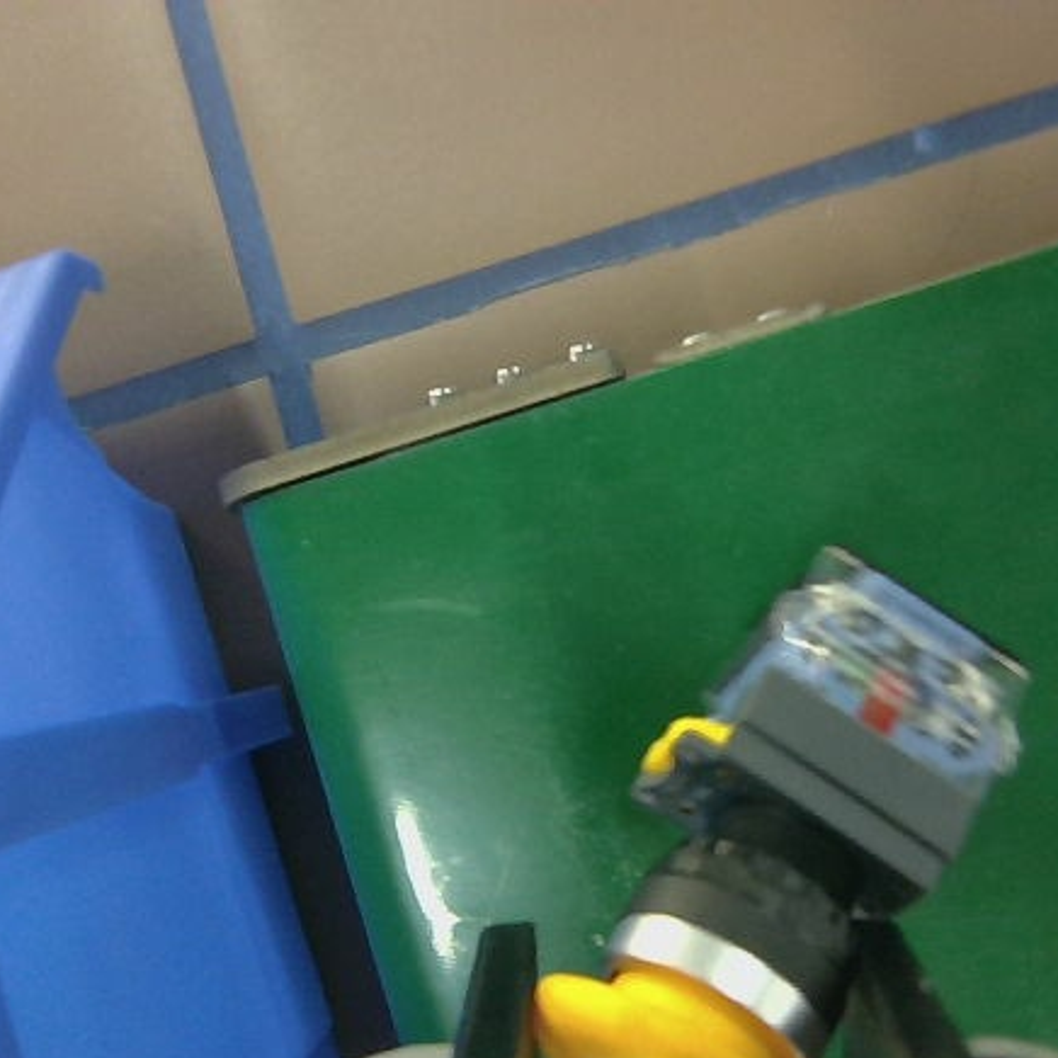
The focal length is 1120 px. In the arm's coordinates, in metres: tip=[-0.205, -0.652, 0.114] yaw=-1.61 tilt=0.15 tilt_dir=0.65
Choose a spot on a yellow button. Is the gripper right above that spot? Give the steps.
Yellow button: pixel (649, 1044)
Where the gripper would land: (685, 989)
Gap right in the image ≈ -0.003 m
Gap up in the image ≈ 0.005 m, after correcting for the viewing angle (in raw pixels, the point is below the landing spot)
Image right, in the arm's axes = (cos(yaw), sin(yaw)) = (cos(-1.61), sin(-1.61)) = (-0.039, -0.999)
Image up, in the arm's axes = (-sin(yaw), cos(yaw)) = (0.999, -0.039)
Move = gap right × image right + gap up × image up = -0.003 × (-0.039, -0.999) + 0.005 × (0.999, -0.039) = (0.005, 0.003) m
New position = tip + move = (-0.205, -0.652) + (0.005, 0.003) = (-0.200, -0.649) m
Length of the move = √(0.005² + 0.003²) = 0.006 m
Lined up (within 0.02 m)? 0.006 < 0.02, so yes
